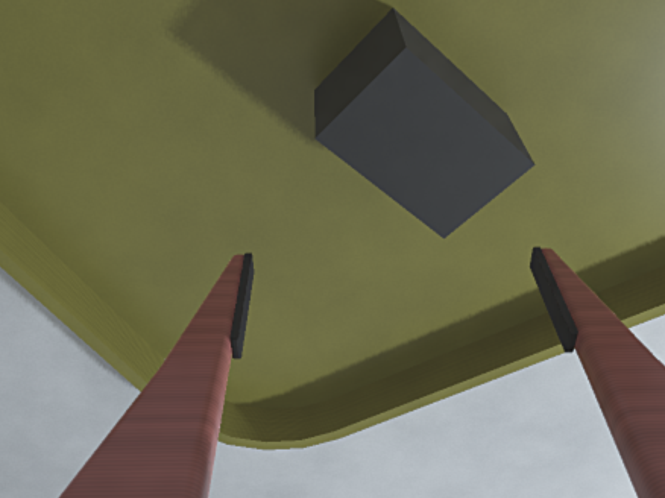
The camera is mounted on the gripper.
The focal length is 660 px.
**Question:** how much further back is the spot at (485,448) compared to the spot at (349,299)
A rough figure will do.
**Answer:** 6 centimetres

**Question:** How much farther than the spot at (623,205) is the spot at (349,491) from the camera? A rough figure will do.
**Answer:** 11 centimetres

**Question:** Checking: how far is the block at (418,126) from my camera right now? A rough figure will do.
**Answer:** 18 centimetres

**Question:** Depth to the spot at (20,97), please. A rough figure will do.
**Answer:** 20 centimetres

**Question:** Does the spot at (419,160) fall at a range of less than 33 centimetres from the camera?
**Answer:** Yes

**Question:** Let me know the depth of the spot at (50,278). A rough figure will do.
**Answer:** 23 centimetres

